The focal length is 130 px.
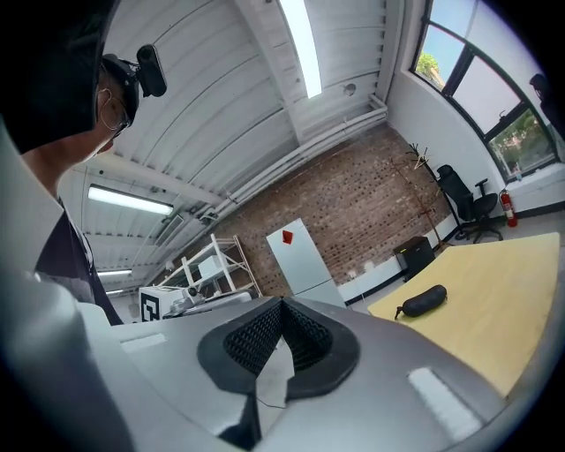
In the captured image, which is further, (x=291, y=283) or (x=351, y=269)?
(x=351, y=269)

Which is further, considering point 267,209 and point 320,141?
point 267,209

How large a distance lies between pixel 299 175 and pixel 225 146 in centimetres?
135.2

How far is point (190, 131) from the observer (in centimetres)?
116.8

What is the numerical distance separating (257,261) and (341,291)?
1562 millimetres

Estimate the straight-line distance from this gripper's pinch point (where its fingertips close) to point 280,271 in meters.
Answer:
2.266

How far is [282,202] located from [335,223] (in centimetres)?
100.3

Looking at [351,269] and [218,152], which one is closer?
[218,152]

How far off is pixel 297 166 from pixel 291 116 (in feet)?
3.054

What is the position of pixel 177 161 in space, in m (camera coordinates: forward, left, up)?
(1.397, 1.444, 0.903)

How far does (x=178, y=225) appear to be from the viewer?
2115 mm

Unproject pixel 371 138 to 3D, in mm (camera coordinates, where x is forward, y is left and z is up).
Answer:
(1973, -1689, 1717)

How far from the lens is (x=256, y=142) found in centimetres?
183.6

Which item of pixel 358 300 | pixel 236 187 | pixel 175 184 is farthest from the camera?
pixel 236 187

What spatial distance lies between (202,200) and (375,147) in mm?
3308

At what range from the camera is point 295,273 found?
1608 mm

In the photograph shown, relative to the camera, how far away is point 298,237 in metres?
1.646

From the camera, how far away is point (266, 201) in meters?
2.479

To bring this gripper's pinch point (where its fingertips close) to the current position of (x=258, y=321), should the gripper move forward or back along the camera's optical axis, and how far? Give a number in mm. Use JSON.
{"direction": "back", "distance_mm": 29}

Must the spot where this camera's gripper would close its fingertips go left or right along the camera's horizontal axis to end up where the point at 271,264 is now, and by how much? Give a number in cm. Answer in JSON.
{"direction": "left", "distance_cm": 20.4}

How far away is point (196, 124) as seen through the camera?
1.136 metres

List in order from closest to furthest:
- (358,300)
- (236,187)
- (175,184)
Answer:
(175,184) < (358,300) < (236,187)

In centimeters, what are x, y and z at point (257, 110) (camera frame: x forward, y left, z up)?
(135.6, 33.3, 150.2)

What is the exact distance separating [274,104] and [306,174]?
4.157 ft

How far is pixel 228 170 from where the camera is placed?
207.5cm

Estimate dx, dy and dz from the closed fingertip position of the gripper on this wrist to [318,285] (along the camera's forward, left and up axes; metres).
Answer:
(1.410, -0.436, -0.662)

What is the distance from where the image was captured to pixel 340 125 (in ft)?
5.649
